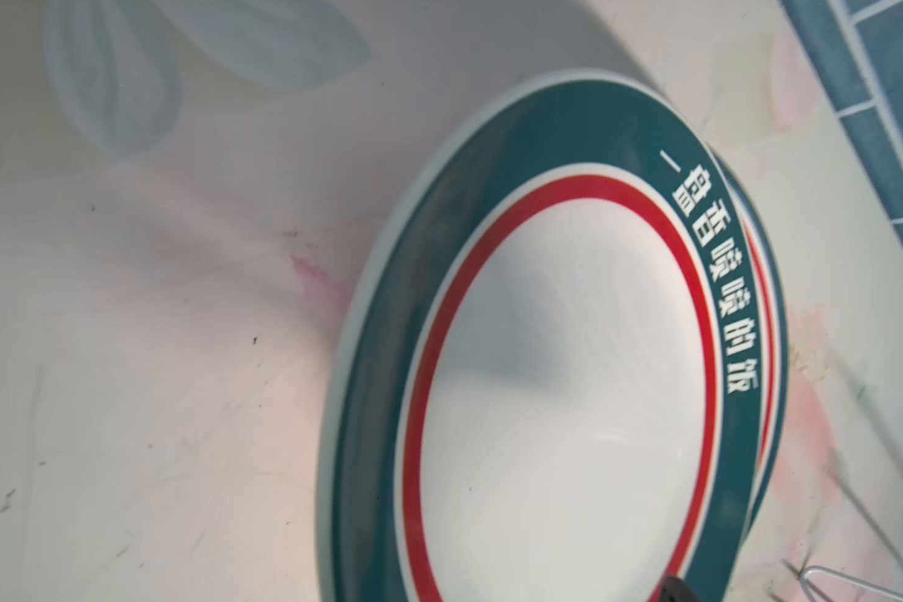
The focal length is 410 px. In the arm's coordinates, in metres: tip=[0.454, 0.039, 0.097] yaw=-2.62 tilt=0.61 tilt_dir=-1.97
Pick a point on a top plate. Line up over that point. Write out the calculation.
Top plate: at (565, 402)
Where the gripper would land: (406, 470)
Offset right in the image ≈ 0.050 m
Offset up in the image ≈ 0.028 m
Image right, in the arm's axes = (cos(yaw), sin(yaw)) = (cos(-2.62), sin(-2.62)) = (-0.867, -0.498)
Image up, in the arm's axes = (-sin(yaw), cos(yaw)) = (0.498, -0.867)
Move = offset right × image right + offset up × image up = 0.050 × (-0.867, -0.498) + 0.028 × (0.498, -0.867) = (-0.029, -0.049) m
Goal = tip + move = (0.454, 0.039) + (-0.029, -0.049) = (0.425, -0.010) m
Distance to move = √((-0.029)² + (-0.049)²) = 0.057 m
Lined up before the move (within 0.02 m)? 0.057 ≥ 0.02, so no
